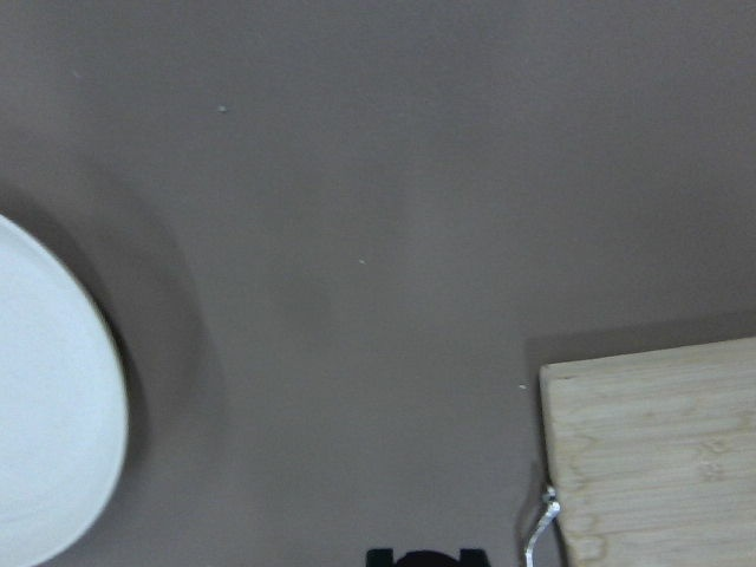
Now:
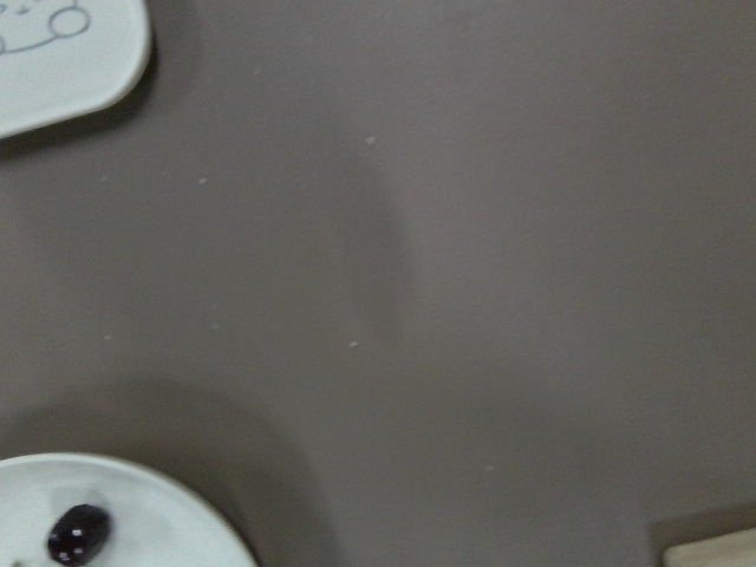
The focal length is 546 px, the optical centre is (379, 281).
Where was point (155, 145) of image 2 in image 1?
out of view
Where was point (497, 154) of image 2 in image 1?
out of view
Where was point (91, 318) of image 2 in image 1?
out of view
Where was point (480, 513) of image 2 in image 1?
[313, 311]
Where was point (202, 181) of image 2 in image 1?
out of view
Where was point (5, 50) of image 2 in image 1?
out of view
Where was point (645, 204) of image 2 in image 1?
out of view
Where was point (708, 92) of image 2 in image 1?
out of view
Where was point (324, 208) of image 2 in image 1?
out of view
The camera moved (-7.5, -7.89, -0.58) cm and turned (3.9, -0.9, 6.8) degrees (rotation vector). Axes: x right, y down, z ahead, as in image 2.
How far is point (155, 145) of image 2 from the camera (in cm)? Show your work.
In image 1: out of view, so can't triangulate
Depth by eye: about 24.5 cm
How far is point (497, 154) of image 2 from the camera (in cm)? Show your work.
In image 1: out of view, so can't triangulate
Depth by eye: about 24.2 cm
